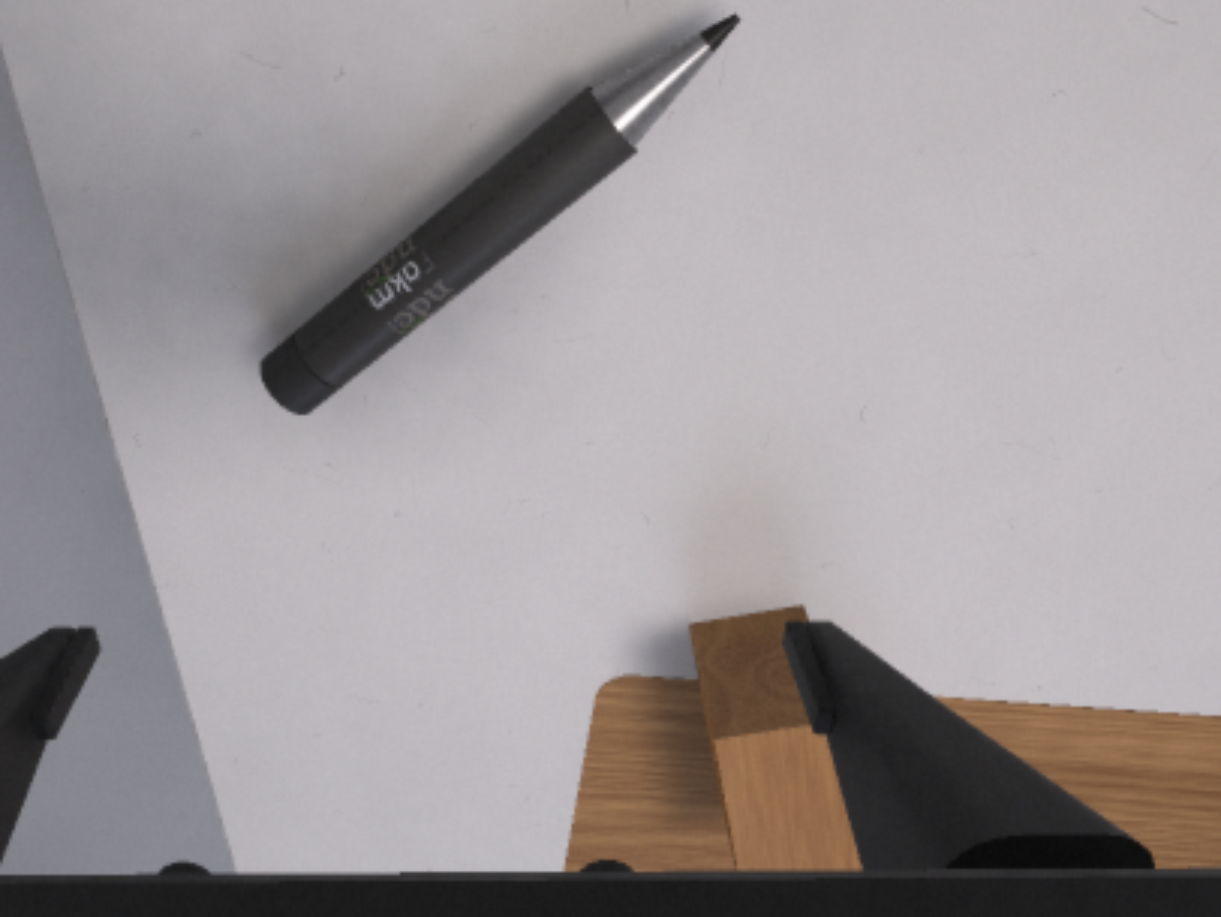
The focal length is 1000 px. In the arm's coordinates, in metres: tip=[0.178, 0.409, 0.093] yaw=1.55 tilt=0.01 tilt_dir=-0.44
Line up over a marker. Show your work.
Marker: pixel (482, 223)
Going straight down, the gripper lands at: (472, 280)
Error right in the image ≈ 0.004 m
Error up in the image ≈ 0.015 m
Image right, in the arm's axes = (cos(yaw), sin(yaw)) = (cos(1.55), sin(1.55)) = (0.021, 1.000)
Image up, in the arm's axes = (-sin(yaw), cos(yaw)) = (-1.000, 0.021)
Move = error right × image right + error up × image up = 0.004 × (0.021, 1.000) + 0.015 × (-1.000, 0.021) = (-0.015, 0.004) m
New position = tip + move = (0.178, 0.409) + (-0.015, 0.004) = (0.163, 0.413) m
Distance to move = √((-0.015)² + 0.004²) = 0.016 m
Already lined up (within 0.02 m)? 0.016 < 0.02, so yes
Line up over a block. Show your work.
Block: pixel (768, 750)
Going straight down, the gripper lands at: (472, 280)
Error right in the image ≈ 0.078 m
Error up in the image ≈ -0.123 m
Image right, in the arm's axes = (cos(yaw), sin(yaw)) = (cos(1.55), sin(1.55)) = (0.021, 1.000)
Image up, in the arm's axes = (-sin(yaw), cos(yaw)) = (-1.000, 0.021)
Move = error right × image right + error up × image up = 0.078 × (0.021, 1.000) + (-0.123) × (-1.000, 0.021) = (0.125, 0.075) m
New position = tip + move = (0.178, 0.409) + (0.125, 0.075) = (0.303, 0.484) m
Distance to move = √(0.125² + 0.075²) = 0.146 m
Already lined up (within 0.02 m)? 0.146 ≥ 0.02, so no
